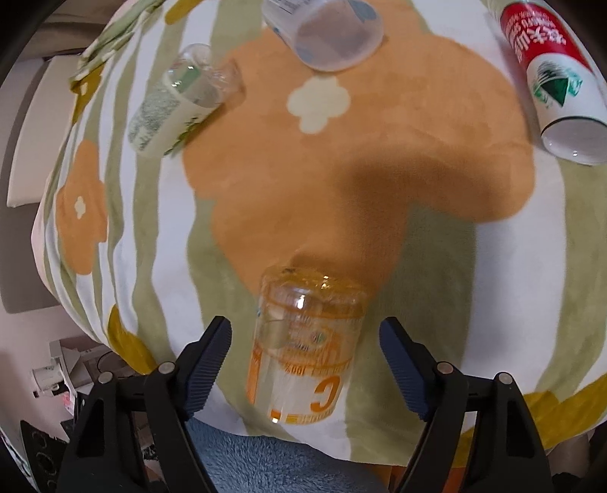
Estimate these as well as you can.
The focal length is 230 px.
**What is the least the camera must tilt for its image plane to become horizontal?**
25 degrees

